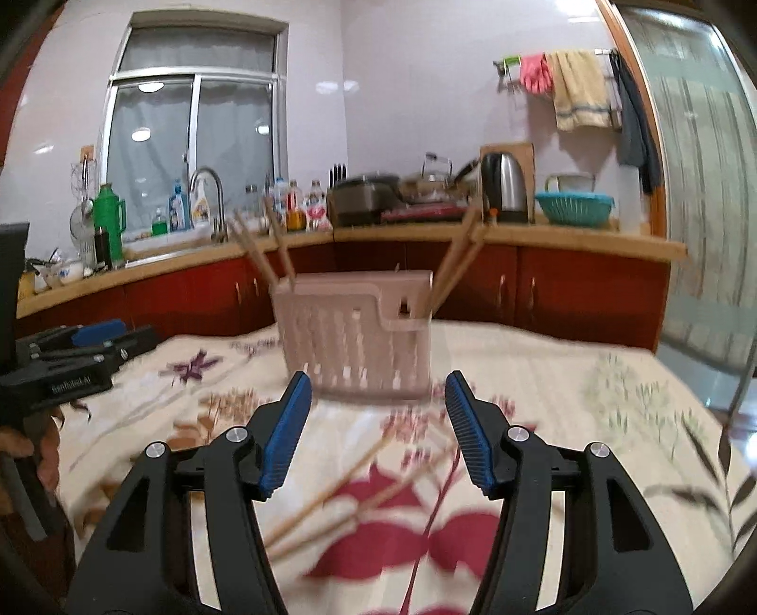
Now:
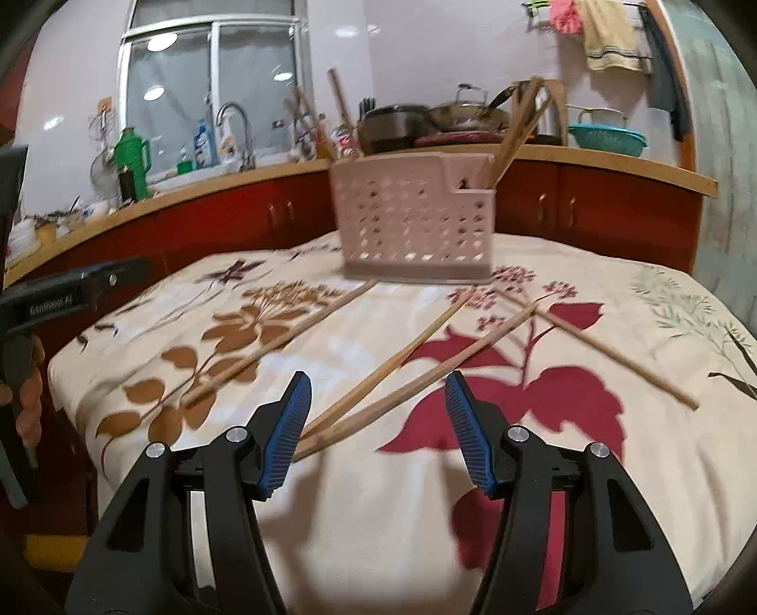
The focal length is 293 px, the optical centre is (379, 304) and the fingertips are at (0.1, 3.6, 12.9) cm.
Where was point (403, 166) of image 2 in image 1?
[338, 301]
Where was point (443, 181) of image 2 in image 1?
[376, 317]
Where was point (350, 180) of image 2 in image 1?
[290, 310]
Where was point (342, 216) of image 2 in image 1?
[285, 340]
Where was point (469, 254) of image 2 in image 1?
[404, 382]
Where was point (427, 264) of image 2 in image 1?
[364, 391]
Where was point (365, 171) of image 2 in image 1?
[303, 303]
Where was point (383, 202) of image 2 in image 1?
[320, 332]
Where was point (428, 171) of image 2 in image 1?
[362, 307]
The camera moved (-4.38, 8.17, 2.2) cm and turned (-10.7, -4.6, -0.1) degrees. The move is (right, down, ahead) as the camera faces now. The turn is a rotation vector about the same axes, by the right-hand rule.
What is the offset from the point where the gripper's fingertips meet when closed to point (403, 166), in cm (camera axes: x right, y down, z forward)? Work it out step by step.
Match in image 1: (338, 301)
Lens distortion: too large to triangulate
Depth: about 27.5 cm
Right of the camera: about 2.5 cm
Down from the camera: about -14.1 cm
Offset = (right, down, depth) - fingertips = (2.5, -14.1, 27.5) - (0.1, 3.6, 12.9) = (2.4, -17.7, 14.6) cm
Between the fingers? no
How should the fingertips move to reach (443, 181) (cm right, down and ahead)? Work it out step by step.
Match in image 1: (376, 317)
Lens distortion: too large to triangulate
Depth: about 27.2 cm
Right of the camera: about 6.4 cm
Down from the camera: about -12.5 cm
Offset = (right, down, depth) - fingertips = (6.4, -12.5, 27.2) - (0.1, 3.6, 12.9) = (6.3, -16.1, 14.3) cm
Between the fingers? no
